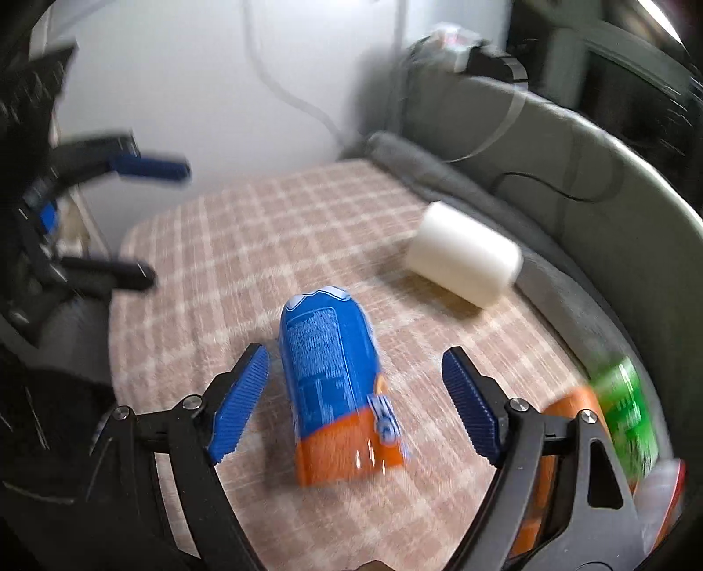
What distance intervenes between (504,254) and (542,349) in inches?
4.45

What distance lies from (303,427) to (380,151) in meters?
0.426

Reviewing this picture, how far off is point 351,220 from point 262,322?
6.72 inches

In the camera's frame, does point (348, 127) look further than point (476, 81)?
Yes

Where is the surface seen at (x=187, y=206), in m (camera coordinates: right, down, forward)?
(-0.249, -0.106, 0.343)

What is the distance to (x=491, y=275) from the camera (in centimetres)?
21.2

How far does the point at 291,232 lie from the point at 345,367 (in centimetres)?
21.0

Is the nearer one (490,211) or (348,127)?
(490,211)

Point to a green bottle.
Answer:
[628, 412]

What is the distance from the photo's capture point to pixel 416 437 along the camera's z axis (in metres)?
0.171

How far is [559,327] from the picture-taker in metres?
0.225

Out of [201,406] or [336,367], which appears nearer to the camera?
[201,406]

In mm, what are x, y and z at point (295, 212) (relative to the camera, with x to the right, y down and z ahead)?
(-75, -84, 339)

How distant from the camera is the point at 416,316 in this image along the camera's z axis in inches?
9.63

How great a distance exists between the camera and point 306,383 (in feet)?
0.449

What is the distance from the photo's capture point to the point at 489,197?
0.313 metres

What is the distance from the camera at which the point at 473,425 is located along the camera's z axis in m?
0.077

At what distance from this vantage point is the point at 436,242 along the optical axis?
226mm
